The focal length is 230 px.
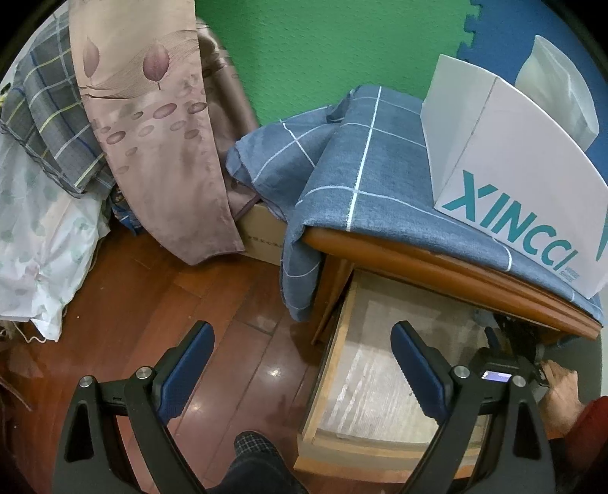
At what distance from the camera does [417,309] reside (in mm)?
353

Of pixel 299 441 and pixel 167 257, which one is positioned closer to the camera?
pixel 299 441

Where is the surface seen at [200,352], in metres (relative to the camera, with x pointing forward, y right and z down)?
(0.091, -0.046, 0.042)

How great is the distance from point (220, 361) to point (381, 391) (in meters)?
0.411

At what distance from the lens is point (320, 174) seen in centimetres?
17.7

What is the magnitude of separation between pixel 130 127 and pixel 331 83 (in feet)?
1.436

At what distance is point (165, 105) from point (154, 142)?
8.5 cm

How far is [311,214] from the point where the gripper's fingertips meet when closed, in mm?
66

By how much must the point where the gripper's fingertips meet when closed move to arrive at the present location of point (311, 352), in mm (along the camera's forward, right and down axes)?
(430, 22, 202)

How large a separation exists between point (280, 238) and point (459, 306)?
0.428 meters

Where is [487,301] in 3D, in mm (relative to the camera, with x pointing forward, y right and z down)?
(148, 153, 36)

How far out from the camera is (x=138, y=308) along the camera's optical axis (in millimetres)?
578

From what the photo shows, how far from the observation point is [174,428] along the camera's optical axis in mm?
411

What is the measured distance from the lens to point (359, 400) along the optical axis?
278mm

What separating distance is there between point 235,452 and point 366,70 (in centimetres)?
90.0

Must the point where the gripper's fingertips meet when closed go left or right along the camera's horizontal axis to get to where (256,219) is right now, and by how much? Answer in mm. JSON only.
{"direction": "left", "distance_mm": 108}

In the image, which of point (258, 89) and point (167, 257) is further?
point (167, 257)

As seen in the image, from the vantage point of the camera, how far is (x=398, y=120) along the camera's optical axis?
25.3 centimetres

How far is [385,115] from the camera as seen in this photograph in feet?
0.838

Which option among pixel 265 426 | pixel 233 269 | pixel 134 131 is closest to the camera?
pixel 134 131

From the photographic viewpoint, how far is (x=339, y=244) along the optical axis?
6.25 inches

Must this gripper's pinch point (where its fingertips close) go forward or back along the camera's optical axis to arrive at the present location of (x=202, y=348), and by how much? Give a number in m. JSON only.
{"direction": "back", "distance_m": 0.038}

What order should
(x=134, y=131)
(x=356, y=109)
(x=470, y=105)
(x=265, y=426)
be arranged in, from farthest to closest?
(x=265, y=426) > (x=134, y=131) > (x=356, y=109) > (x=470, y=105)

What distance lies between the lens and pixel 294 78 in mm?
418

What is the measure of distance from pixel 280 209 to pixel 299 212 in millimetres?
315

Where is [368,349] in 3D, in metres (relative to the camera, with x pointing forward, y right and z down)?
(0.317, 0.097, 0.134)

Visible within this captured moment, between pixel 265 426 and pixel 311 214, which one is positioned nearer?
pixel 311 214
